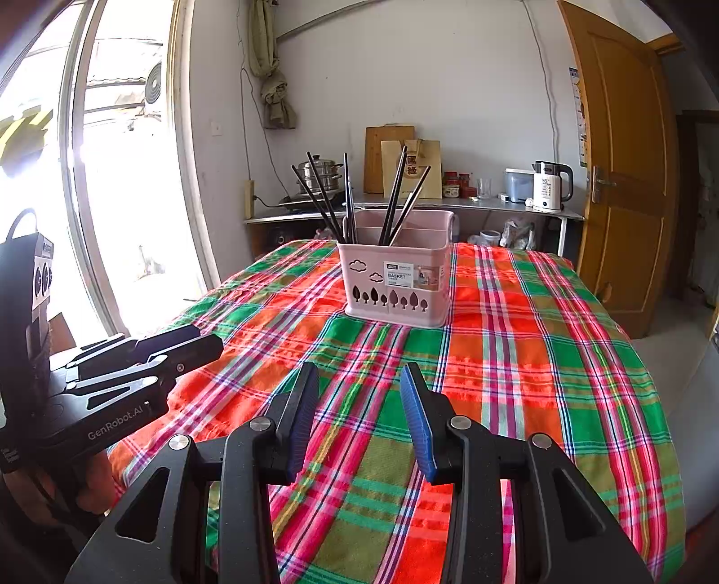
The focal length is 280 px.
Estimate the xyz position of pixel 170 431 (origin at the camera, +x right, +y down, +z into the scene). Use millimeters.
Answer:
(-199, 140, 221)

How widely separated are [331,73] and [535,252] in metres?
1.72

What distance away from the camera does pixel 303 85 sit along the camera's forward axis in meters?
1.46

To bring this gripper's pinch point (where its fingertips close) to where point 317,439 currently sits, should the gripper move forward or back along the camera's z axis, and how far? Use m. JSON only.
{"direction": "forward", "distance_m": 0.097}

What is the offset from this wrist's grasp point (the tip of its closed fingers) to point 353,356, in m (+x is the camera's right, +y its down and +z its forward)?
(-0.006, 0.030, 0.198)

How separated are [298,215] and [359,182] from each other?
55.0 cm

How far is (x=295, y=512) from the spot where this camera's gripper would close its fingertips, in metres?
0.14

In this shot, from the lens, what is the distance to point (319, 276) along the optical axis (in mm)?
551

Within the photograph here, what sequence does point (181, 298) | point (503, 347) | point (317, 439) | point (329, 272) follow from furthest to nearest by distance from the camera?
point (181, 298), point (329, 272), point (503, 347), point (317, 439)

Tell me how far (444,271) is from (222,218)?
1.43m

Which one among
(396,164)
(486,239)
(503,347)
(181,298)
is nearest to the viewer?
(503,347)

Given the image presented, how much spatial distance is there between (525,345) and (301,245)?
2.067 feet

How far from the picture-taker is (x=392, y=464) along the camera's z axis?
19.7cm

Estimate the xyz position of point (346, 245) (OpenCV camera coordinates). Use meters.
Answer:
(-0.014, -0.075, 0.365)

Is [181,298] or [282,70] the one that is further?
[181,298]

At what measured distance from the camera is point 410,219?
15.86 inches

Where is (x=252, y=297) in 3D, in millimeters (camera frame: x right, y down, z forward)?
(-195, -8, 492)

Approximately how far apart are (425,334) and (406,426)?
14.5cm

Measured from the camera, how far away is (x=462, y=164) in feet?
4.73

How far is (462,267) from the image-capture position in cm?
54.0

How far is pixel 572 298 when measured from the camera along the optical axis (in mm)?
382

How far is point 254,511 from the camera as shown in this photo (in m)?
0.04

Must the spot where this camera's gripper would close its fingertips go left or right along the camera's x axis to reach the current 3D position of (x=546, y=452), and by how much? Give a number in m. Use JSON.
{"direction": "right", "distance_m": 0.052}

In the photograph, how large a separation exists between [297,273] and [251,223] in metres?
1.15

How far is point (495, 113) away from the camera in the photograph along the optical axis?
3.975 feet

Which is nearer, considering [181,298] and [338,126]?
[338,126]
